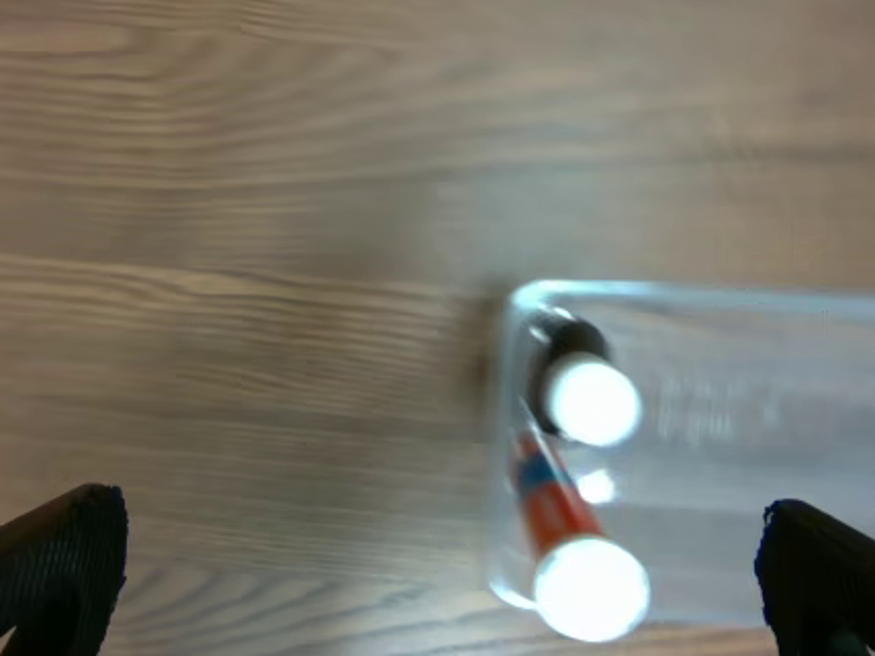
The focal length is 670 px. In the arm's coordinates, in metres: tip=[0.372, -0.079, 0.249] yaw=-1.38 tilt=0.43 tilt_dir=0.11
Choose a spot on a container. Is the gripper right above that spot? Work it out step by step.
Container: pixel (765, 299)
Going straight down, the gripper lands at: (420, 340)
Offset right in the picture ~ 0.185 m
Offset up in the picture ~ 0.022 m
Picture right, in the arm's axes = (cos(yaw), sin(yaw)) = (cos(-1.38), sin(-1.38)) = (0.190, -0.982)
Picture up, in the arm's axes = (-sin(yaw), cos(yaw)) = (0.982, 0.190)
Move = offset right * picture right + offset up * picture up = 0.185 * (0.190, -0.982) + 0.022 * (0.982, 0.190) = (0.057, -0.177) m
Target = tip + move = (0.372, -0.079) + (0.057, -0.177) = (0.429, -0.256) m
Length of the move = sqrt(0.057**2 + (-0.177)**2) = 0.186 m
Lined up (within 0.02 m)? 0.186 >= 0.02, so no
